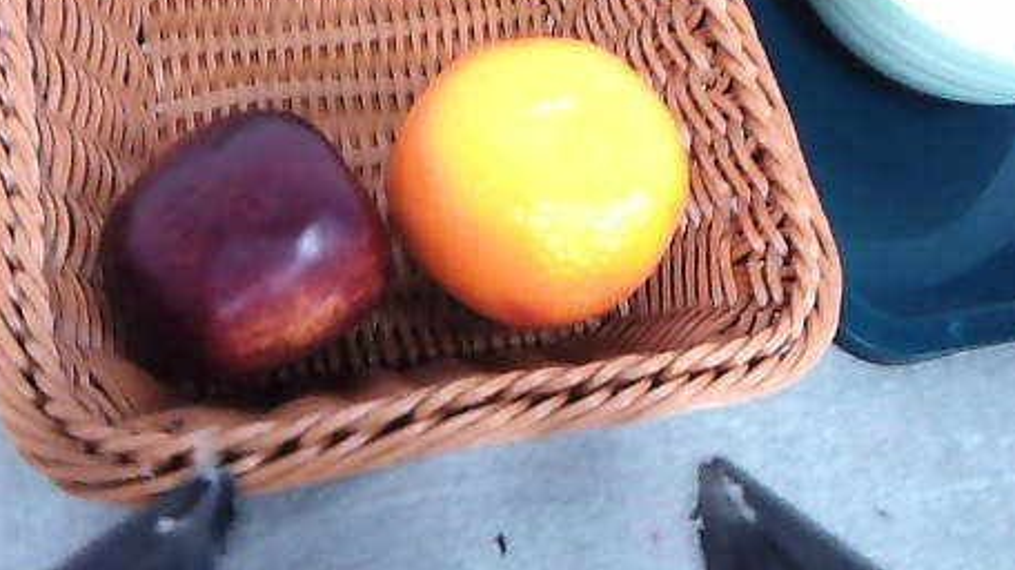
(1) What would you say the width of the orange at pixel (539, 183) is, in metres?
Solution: 0.073m.
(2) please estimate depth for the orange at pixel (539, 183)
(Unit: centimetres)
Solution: 24.0cm.
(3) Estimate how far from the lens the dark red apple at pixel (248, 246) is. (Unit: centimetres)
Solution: 22.3cm.
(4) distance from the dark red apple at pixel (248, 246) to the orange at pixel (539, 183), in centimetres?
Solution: 6.9cm.
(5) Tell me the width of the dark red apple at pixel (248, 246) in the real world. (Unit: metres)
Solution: 0.063m.
